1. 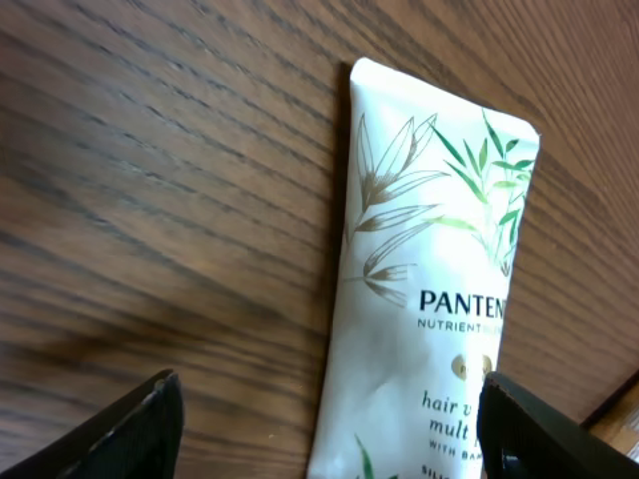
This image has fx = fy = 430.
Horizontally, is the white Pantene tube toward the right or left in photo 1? right
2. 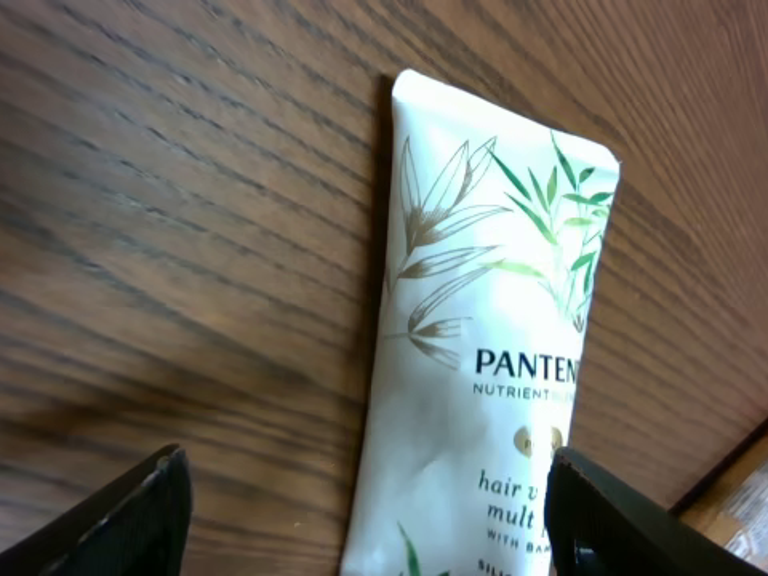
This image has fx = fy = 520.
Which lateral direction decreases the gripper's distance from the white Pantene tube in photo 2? right
